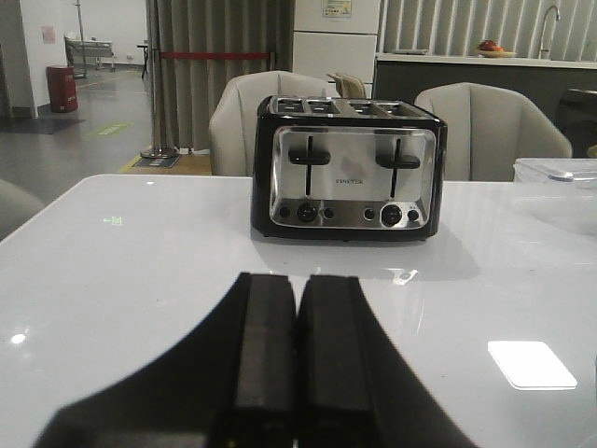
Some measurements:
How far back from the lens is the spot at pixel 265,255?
602 mm
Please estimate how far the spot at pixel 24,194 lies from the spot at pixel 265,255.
423 mm
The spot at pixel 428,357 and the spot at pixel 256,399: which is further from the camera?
the spot at pixel 428,357
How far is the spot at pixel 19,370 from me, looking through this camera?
382 mm
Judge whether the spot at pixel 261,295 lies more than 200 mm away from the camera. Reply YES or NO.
NO
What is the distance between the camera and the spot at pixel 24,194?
735 mm
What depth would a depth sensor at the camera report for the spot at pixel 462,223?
739 mm
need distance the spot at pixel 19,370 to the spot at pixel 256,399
399 mm
